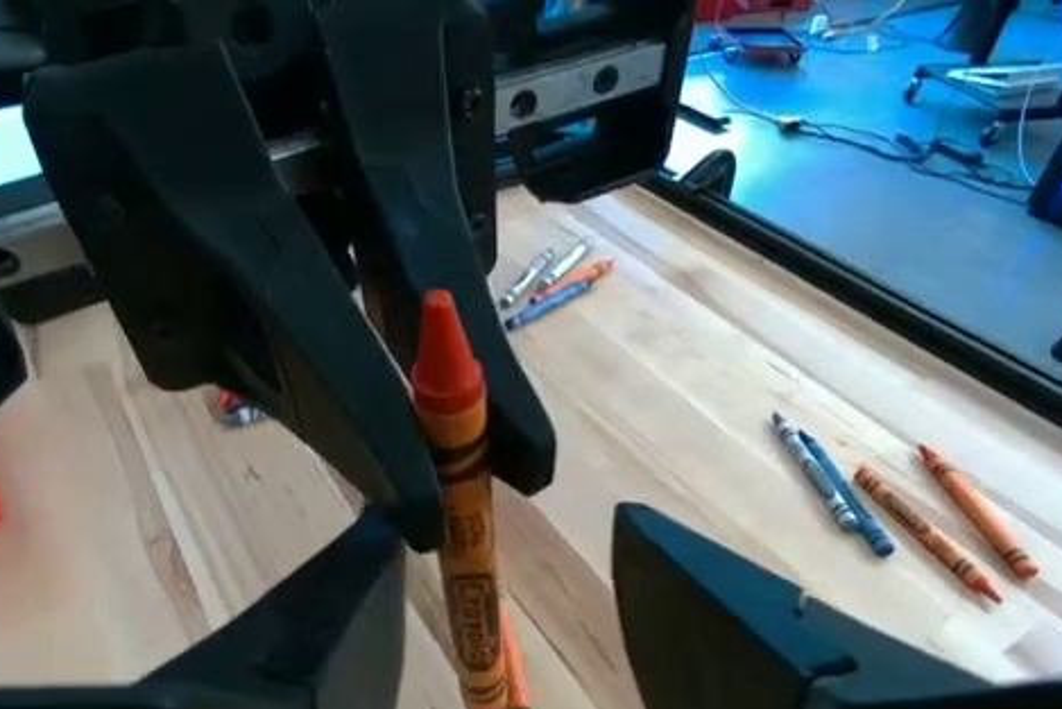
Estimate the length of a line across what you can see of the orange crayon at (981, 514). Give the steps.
True size ≈ 9.0 cm
Edges: (923, 445), (1032, 576)
Size in the image = √((1032 − 923)² + (576 − 445)²) = 170 px
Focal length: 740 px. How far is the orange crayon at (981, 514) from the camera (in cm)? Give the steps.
Distance from the camera = focal length × true size / size in the image = 740 × 9.0 / 170 = 39.2 cm
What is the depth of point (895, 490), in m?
0.41
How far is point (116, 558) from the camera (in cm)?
37.1
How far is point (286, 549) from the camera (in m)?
0.38
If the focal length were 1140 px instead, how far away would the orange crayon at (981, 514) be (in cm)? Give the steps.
Distance from the camera = focal length × true size / size in the image = 1140 × 9.0 / 170 = 60.4 cm
